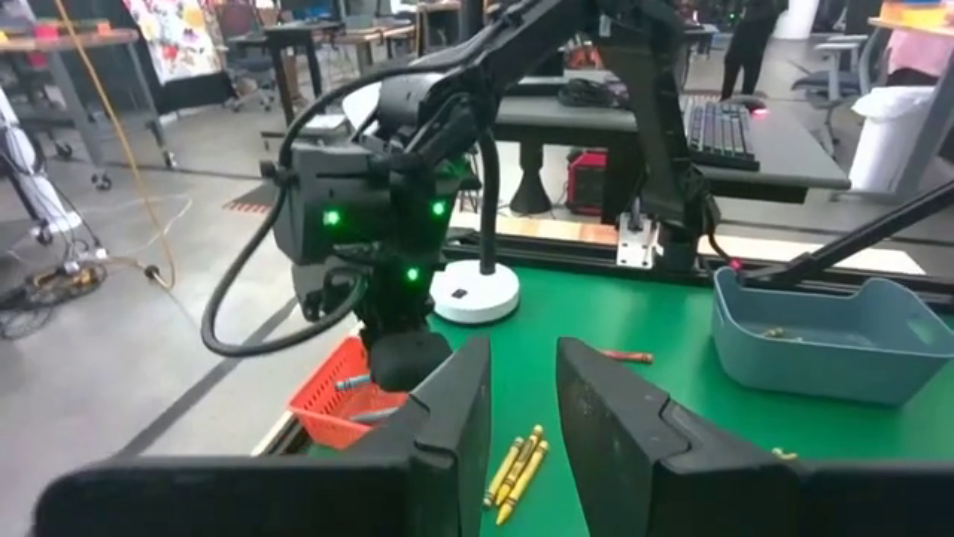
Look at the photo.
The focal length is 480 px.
Prompt: How far left or right of the fingertips is the yellow crayon at (528,475)? Answer in a sentence.
Response: For the fingers to line up with the yellow crayon at (528,475), the hand should shift 3.1 centimetres right.

Prompt: Would a 50 centimetres advance of the TCP along its approach vector fall short of the yellow crayon at (528,475)?
Response: no

